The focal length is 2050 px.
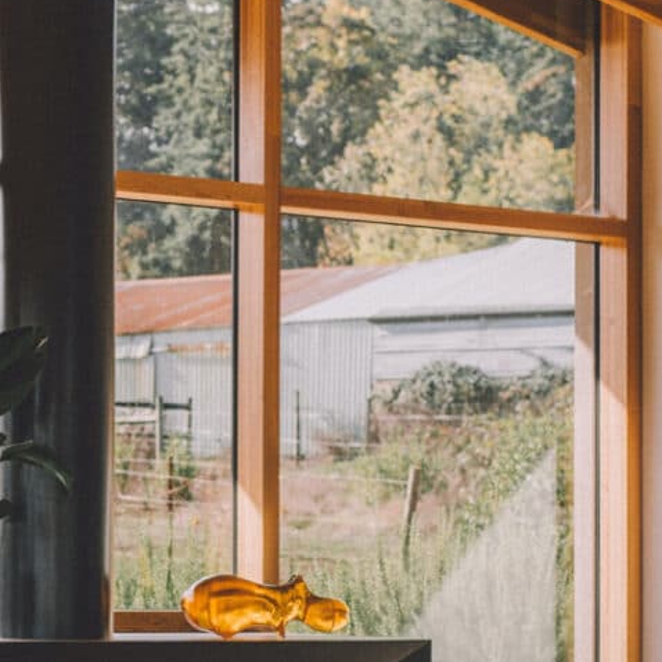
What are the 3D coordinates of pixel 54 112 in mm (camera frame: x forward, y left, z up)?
(6487, 876, 692)

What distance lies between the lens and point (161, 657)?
6.30 meters

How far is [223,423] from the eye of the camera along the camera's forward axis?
761 cm

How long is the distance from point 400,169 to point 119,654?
106 inches

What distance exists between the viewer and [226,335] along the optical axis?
25.1 ft

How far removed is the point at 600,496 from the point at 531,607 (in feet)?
1.90

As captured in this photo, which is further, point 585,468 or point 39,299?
point 585,468

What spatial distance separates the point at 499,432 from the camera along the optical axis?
8375 millimetres

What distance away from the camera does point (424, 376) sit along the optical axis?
8.17 m

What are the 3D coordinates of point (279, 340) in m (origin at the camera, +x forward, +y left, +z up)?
(7.72, 0.20, -0.03)

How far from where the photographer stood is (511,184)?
844 centimetres

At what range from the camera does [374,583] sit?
313 inches

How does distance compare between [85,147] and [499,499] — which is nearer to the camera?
[85,147]

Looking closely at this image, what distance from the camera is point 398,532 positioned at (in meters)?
8.03

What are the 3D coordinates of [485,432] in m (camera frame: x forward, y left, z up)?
(8.32, -0.62, -0.41)

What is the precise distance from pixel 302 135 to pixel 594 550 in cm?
218

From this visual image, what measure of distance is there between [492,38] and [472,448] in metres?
1.68

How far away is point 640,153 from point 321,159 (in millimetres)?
1563

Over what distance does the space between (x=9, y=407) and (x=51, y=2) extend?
133 centimetres

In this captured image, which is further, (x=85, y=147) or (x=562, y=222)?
(x=562, y=222)

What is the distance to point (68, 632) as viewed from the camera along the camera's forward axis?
6.32 metres
